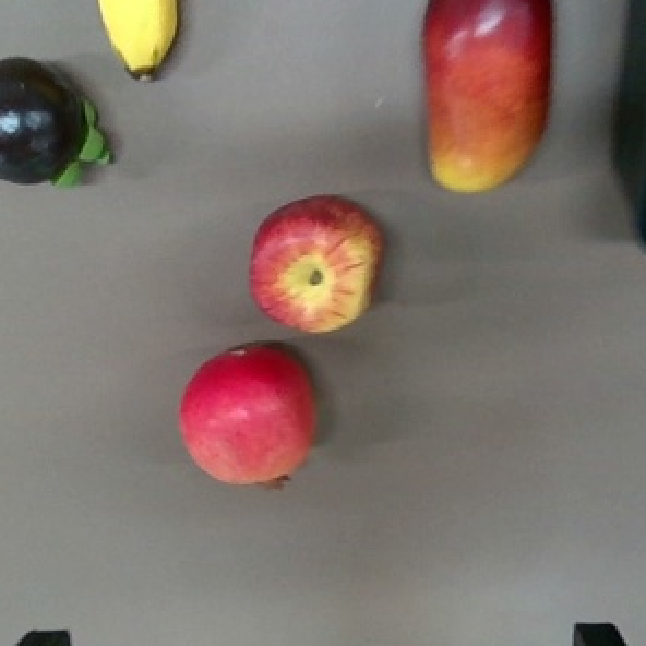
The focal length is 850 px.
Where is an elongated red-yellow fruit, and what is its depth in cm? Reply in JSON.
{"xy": [489, 16], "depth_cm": 37.1}
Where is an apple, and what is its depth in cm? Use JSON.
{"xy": [315, 256], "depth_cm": 42.5}
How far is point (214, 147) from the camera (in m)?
0.458
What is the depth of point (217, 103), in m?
0.448
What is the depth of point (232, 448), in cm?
46.7
